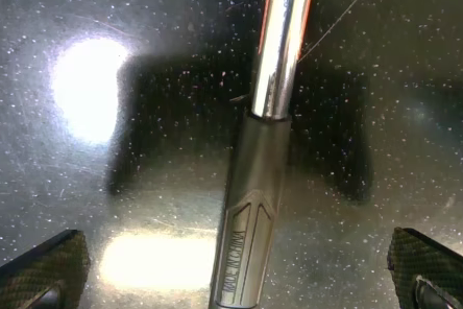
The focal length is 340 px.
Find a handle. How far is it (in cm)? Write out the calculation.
Pixel: (258, 173)
Edge pixels: (225, 212), (274, 221)
Apparent size = sqrt((274 - 225)**2 + (221 - 212)**2) = 50 px
Actual size ~ 1.4 cm
Distance from the camera = focal length * actual size / apparent size = 340 * 1.4 / 50 = 9.5 cm
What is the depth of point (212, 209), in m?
0.108
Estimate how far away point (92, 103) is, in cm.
9.6
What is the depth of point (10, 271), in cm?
7.1
